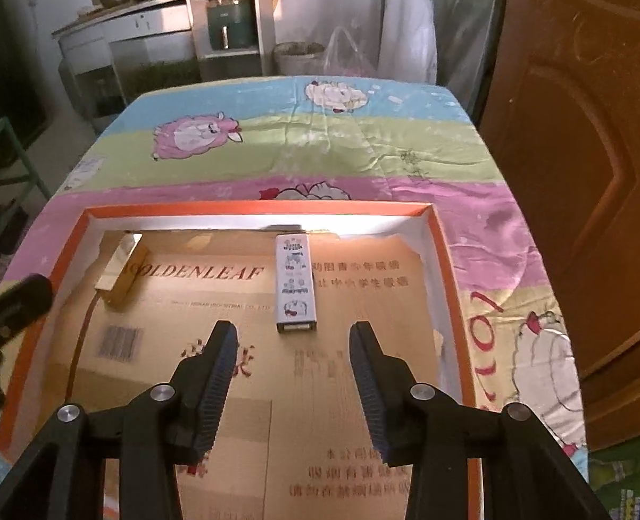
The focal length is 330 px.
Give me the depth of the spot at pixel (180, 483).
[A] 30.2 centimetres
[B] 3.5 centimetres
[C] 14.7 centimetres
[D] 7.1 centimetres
C

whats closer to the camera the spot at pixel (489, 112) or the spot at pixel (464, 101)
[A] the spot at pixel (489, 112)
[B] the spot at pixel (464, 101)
A

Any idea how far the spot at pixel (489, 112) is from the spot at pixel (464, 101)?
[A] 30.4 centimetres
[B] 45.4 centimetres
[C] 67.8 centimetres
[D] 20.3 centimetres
A

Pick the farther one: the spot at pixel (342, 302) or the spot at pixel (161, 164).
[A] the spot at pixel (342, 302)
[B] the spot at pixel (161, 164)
B

